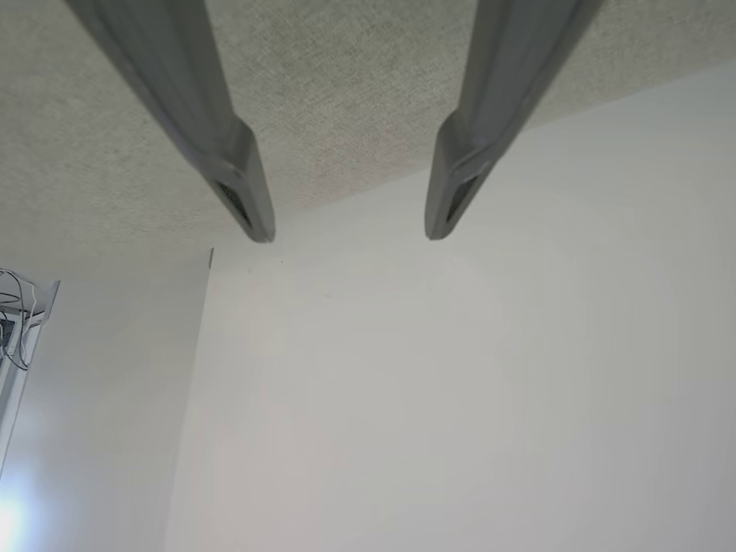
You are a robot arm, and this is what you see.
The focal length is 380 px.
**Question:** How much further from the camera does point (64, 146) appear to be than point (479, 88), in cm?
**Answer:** 14.1 centimetres.

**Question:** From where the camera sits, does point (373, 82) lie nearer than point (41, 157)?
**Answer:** Yes.

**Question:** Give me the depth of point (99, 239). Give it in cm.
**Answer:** 33.2 centimetres.

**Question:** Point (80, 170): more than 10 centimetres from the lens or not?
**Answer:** Yes.

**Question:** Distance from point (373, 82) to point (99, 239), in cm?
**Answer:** 29.3 centimetres.

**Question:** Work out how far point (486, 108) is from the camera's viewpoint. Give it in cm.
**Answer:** 7.2 centimetres.

